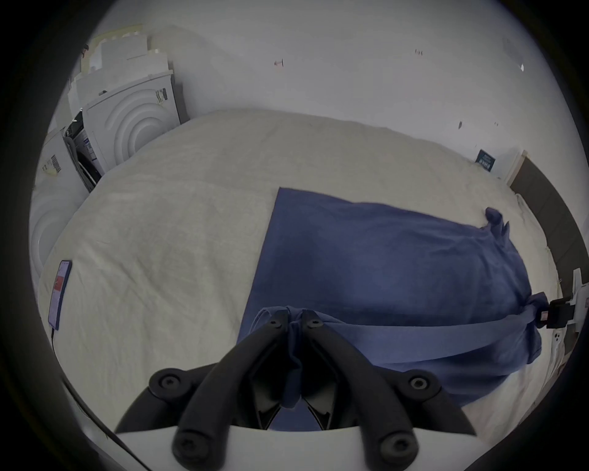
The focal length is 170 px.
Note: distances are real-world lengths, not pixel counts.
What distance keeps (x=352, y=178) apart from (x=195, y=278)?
0.306 metres

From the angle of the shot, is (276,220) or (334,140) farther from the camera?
(334,140)

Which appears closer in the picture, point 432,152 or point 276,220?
point 276,220

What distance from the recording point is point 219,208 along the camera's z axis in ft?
0.796

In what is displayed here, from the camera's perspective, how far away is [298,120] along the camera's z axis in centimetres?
56.6

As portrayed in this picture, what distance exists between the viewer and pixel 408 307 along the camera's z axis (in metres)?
0.158

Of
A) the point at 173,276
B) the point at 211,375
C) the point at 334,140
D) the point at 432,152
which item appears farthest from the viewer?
the point at 432,152

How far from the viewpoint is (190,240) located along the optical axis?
0.677 ft

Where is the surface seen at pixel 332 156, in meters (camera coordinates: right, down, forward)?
(0.085, -0.182, 0.366)

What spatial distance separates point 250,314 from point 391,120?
97.1 centimetres

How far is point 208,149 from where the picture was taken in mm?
375

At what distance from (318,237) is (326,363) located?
16.3 cm

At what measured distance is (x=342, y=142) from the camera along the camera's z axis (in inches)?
17.05

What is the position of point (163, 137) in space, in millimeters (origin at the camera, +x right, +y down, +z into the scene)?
(-516, -386, 479)

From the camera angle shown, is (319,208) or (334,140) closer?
(319,208)

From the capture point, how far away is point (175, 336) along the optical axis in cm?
13.3

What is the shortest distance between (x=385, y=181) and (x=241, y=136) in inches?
15.63

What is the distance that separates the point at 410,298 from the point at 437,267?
7.3 cm

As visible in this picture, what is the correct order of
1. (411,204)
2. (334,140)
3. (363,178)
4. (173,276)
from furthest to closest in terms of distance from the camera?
(334,140) → (363,178) → (411,204) → (173,276)

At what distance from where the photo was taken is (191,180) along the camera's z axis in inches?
11.39

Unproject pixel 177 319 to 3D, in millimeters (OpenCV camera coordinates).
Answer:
(-126, 89, 145)

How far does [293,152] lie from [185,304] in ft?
1.163

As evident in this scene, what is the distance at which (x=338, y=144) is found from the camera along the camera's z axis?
423mm
